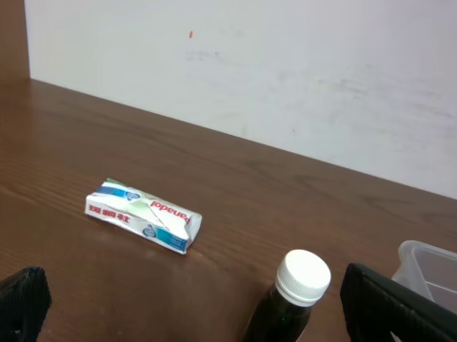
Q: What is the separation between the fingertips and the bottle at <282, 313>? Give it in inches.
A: around 4.9 inches
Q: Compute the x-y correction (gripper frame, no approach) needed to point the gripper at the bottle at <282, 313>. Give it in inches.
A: right by 2.3 inches, then down by 3.6 inches
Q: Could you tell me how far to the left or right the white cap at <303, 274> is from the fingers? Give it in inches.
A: right by 2.7 inches
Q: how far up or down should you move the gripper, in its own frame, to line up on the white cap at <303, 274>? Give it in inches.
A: down by 2.5 inches
